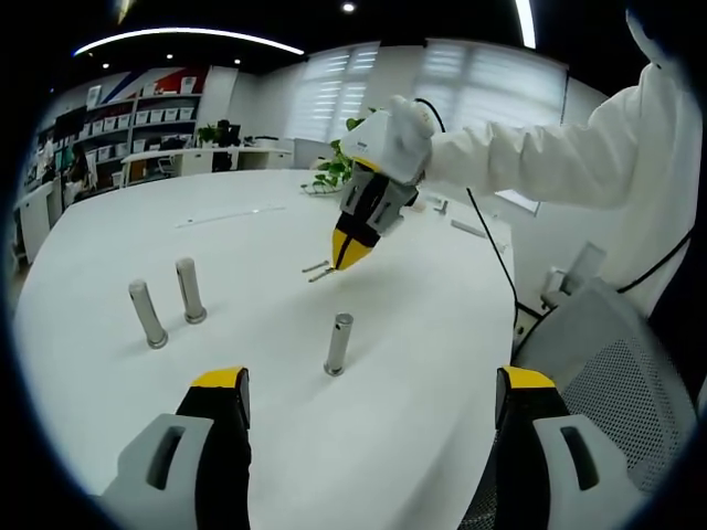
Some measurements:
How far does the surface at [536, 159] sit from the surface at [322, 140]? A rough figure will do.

approx. 3.5 meters

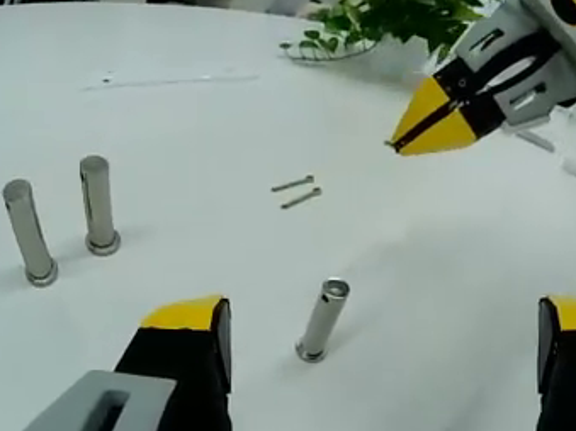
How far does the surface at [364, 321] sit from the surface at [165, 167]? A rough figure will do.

approx. 0.2 meters

